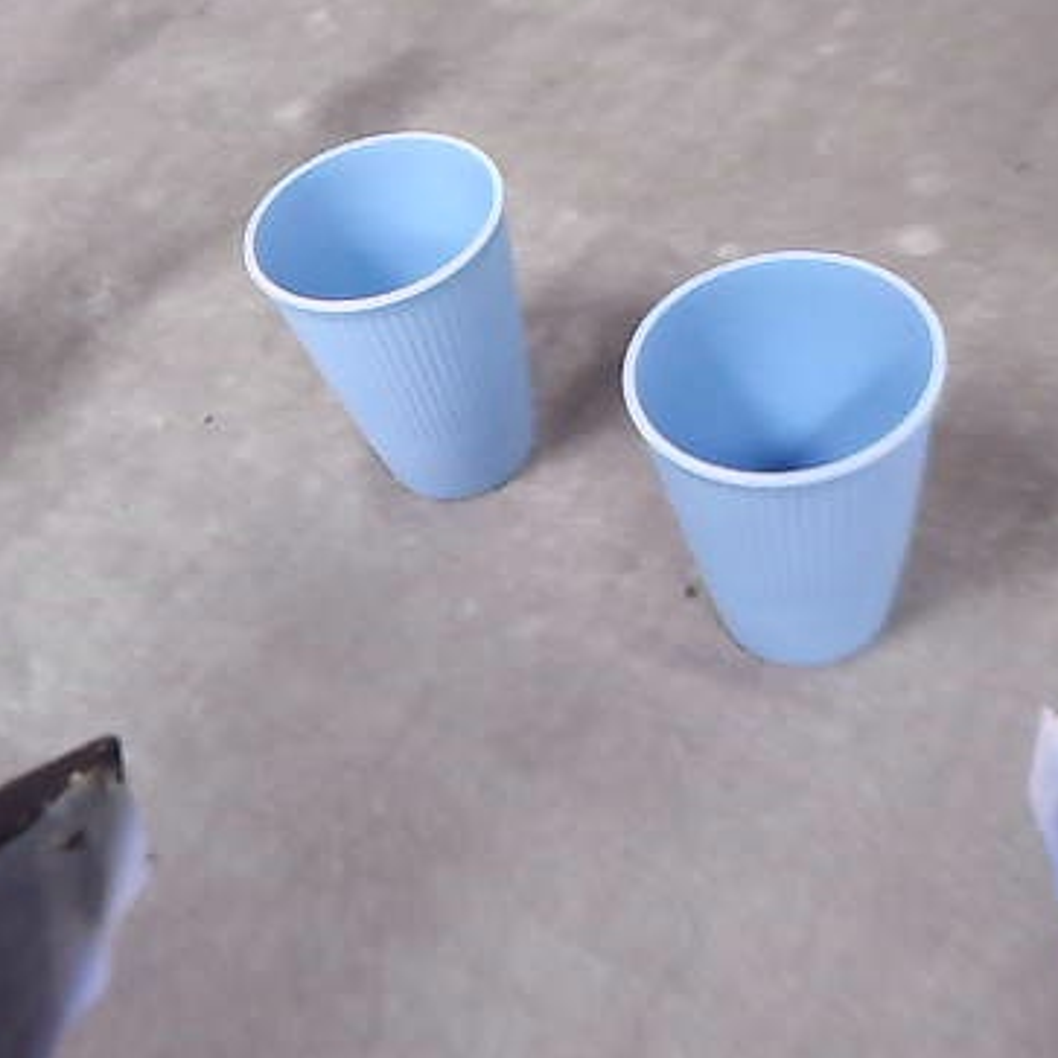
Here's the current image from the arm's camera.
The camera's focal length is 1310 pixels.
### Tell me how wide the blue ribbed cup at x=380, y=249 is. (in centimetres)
I'd estimate 7 cm.

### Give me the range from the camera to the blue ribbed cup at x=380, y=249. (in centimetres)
The blue ribbed cup at x=380, y=249 sits about 45 cm away.

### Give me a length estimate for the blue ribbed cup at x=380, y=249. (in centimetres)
It measures roughly 12 cm.

